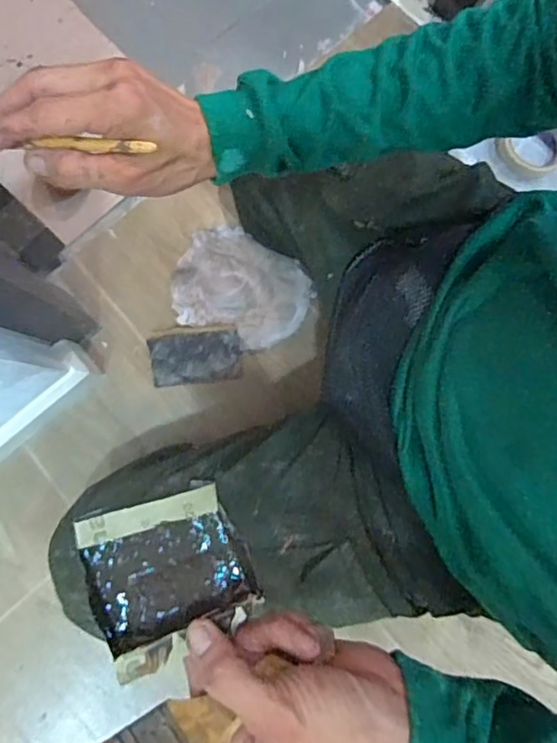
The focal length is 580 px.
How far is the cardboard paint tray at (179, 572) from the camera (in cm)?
33.3
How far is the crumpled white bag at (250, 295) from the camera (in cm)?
77.9
